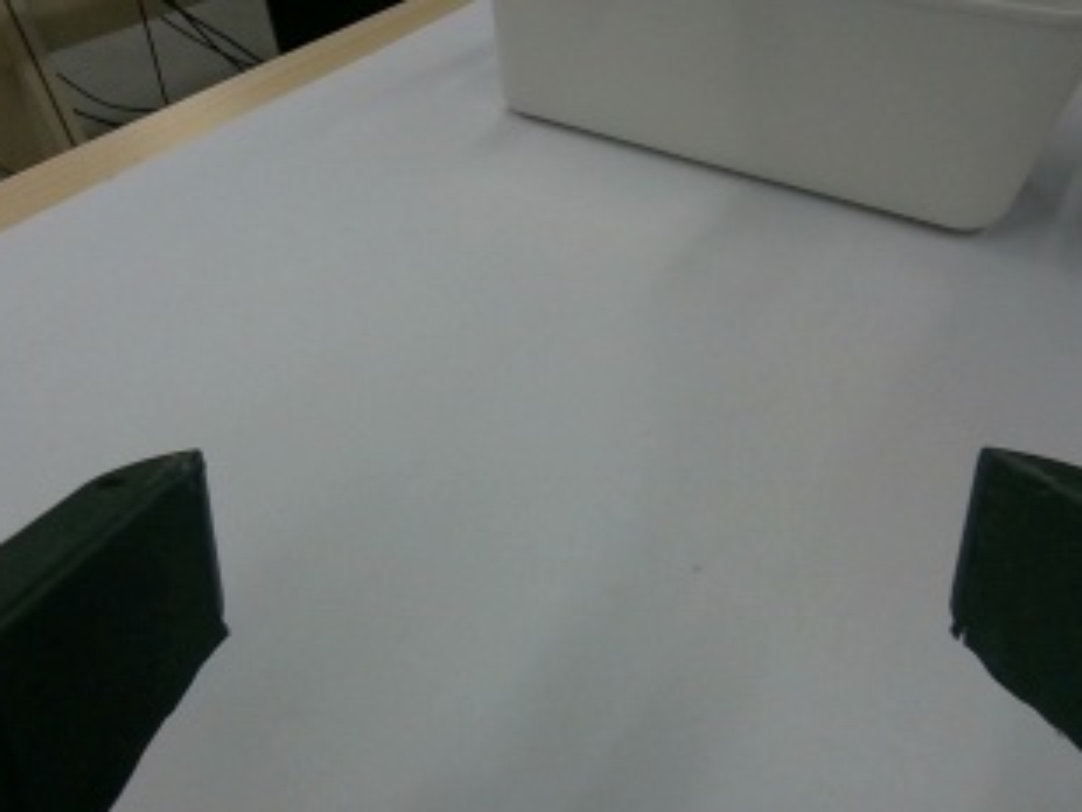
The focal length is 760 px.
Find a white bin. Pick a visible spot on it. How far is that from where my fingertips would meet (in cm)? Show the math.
Where the fingertips would meet: at (589, 470), depth ~ 11.4 cm
White bin: at (884, 103), depth ~ 31.6 cm
Ahead = object depth - fingertip depth = 31.6 - 11.4 = 20.2 cm
Right of the fingertips ~ 14.0 cm
Down from the fingertips ~ -14.0 cm
Distance = sqrt(ahead**2 + right**2 + down**2) = sqrt(20.2**2 + 14.0**2 + (-14.0)**2) = 28.3 cm
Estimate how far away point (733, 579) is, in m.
0.22
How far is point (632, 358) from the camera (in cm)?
29.1
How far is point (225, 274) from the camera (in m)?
0.33
